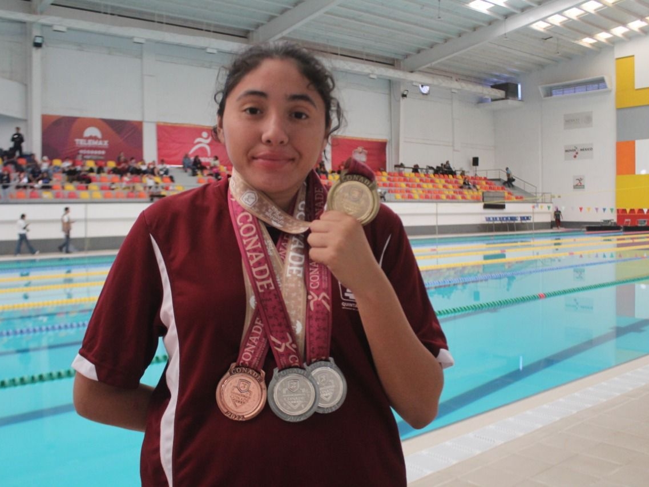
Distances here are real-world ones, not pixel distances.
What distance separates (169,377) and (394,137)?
965 inches

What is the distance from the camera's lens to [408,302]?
43.5 inches

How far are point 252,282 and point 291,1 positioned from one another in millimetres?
17206

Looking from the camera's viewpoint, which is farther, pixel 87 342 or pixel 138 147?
pixel 138 147

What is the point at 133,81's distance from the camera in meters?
18.3

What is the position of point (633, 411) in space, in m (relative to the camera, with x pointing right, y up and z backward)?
(1.65, -0.90, -3.19)

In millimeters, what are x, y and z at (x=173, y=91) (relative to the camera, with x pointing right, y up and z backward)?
(-4918, 4954, -19111)

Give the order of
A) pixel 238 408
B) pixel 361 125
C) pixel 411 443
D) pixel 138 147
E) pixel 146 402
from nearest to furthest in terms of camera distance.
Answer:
pixel 238 408 < pixel 146 402 < pixel 411 443 < pixel 138 147 < pixel 361 125

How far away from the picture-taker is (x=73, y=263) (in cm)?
1169

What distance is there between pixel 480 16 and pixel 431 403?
20.5 m

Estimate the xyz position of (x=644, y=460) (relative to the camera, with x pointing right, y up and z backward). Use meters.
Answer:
(1.38, -0.93, -2.56)

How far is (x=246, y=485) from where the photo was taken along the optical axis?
0.95 metres

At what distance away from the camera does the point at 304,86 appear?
3.51 feet

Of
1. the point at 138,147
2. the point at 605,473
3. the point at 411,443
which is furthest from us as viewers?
the point at 138,147

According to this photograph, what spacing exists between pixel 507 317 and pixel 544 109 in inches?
924

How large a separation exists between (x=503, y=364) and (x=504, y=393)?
72 cm

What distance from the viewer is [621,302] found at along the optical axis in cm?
733

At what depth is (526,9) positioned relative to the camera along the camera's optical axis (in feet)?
62.1

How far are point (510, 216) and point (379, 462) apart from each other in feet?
77.7

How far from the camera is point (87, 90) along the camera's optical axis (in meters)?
17.3

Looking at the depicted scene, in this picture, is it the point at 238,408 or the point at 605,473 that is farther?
the point at 605,473

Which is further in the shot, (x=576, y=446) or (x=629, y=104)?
(x=629, y=104)

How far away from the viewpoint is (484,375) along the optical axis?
15.2 feet
